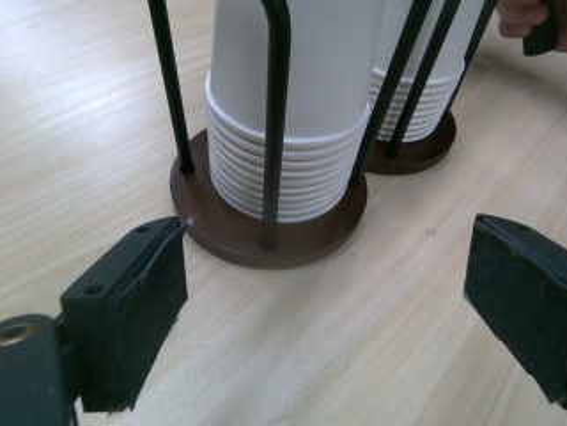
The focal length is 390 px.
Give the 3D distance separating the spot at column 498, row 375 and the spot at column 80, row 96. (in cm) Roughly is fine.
29
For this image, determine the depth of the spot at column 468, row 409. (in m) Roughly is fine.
0.16
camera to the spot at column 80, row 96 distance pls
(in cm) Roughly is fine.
26
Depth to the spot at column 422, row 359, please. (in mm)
167
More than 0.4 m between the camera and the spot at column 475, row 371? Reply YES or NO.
NO
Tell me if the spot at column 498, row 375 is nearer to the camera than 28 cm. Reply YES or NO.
YES
